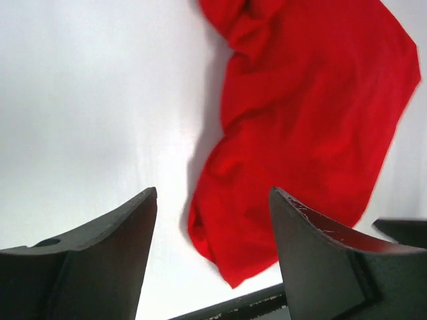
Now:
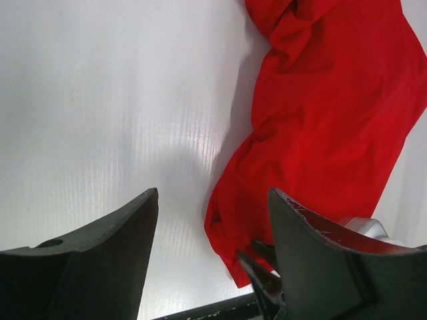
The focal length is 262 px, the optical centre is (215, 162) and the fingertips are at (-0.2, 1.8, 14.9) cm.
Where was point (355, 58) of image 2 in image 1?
[321, 48]
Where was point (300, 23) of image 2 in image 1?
[254, 23]
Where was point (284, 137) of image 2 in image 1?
[256, 136]
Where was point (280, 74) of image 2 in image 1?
[244, 74]
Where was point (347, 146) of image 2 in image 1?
[329, 137]
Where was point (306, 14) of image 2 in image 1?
[259, 13]
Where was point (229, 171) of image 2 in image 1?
[206, 174]
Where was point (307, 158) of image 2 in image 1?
[288, 153]
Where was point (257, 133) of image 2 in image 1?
[229, 134]
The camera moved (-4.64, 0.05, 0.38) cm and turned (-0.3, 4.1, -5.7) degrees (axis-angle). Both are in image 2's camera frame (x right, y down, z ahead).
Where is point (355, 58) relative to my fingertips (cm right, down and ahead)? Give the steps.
Match in image 1: (321, 48)
Lens distortion: small
Without the rotation = (321, 48) rotated by (0.3, -4.1, 5.7) degrees = (310, 59)
Parallax in x = 310 − 355 = -45 px
Pixels from centre = 310 − 215 = 95 px
Depth = (focal length × move right − pixels from centre × move ahead) / parallax = (262 × (-4.64) − 95 × 0.38) / (-45) = (-1215.68 − 36.1) / (-45) = -1251.78 / (-45) = 27.8 cm
Right of the camera ≈ 15.0 cm
Down from the camera ≈ -11.2 cm
Offset = (right, down, depth) − fingertips = (15.0, -11.2, 27.8) − (-0.2, 1.8, 14.9) = (15.2, -13.0, 12.9) cm
Is that point where the fingertips would close? no
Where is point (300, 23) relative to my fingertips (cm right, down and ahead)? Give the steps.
Match in image 1: (254, 23)
Lens distortion: small
Without the rotation = (254, 23) rotated by (0.3, -4.1, 5.7) degrees = (249, 26)
Parallax in x = 249 − 300 = -51 px
Pixels from centre = 249 − 215 = 34 px
Depth = (focal length × move right − pixels from centre × move ahead) / parallax = (262 × (-4.64) − 34 × 0.38) / (-51) = (-1215.68 − 12.92) / (-51) = -1228.6 / (-51) = 24.1 cm
Right of the camera = (x − centre x) × depth / focal length = (300 − 215) × 24.1 / 262 = 7.8 cm
Down from the camera = (y − centre y) × depth / focal length = (23 − 162) × 24.1 / 262 = -12.8 cm
Offset = (right, down, depth) − fingertips = (7.8, -12.8, 24.1) − (-0.2, 1.8, 14.9) = (8.0, -14.6, 9.2) cm
Is that point where the fingertips would close? no
